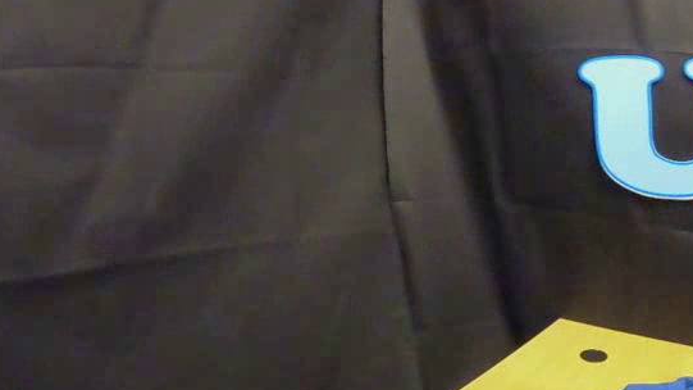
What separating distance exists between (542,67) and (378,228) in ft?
1.714

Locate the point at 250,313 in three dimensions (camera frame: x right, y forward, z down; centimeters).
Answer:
(-19.5, 74.9, 24.6)

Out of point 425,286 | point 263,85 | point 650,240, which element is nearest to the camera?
point 650,240

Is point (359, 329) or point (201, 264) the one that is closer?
point (201, 264)

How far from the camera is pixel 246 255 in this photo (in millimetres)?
756

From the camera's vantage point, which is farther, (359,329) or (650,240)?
(359,329)

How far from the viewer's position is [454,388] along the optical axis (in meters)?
0.951

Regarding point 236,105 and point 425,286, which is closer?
point 236,105

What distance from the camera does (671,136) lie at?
55.0 cm

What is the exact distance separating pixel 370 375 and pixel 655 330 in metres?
0.654

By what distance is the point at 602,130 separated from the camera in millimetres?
655

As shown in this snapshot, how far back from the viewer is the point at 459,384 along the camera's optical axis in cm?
95.2

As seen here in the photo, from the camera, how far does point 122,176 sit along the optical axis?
65.2 centimetres

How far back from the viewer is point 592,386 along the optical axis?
1.565 ft

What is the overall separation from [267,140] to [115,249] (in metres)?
0.358

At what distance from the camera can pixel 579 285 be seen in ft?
2.465

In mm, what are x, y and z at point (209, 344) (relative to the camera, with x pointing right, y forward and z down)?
(-277, 704, 297)

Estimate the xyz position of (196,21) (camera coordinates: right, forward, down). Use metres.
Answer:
(-0.318, 0.705, -0.396)

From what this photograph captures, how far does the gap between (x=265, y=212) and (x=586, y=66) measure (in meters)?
0.685

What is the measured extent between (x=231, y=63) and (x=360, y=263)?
0.545 metres

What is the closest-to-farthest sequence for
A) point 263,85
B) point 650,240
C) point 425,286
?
1. point 650,240
2. point 263,85
3. point 425,286

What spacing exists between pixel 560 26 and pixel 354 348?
889 millimetres

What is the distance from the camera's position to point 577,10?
647mm
